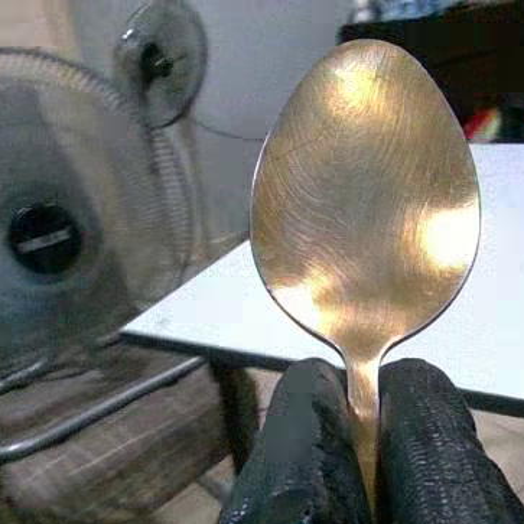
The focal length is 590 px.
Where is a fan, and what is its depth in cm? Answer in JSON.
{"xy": [20, 215], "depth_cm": 72.4}
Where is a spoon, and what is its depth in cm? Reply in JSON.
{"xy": [364, 205], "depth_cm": 11.1}
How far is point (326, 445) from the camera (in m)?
0.069
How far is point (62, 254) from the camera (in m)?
0.762
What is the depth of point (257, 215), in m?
0.117
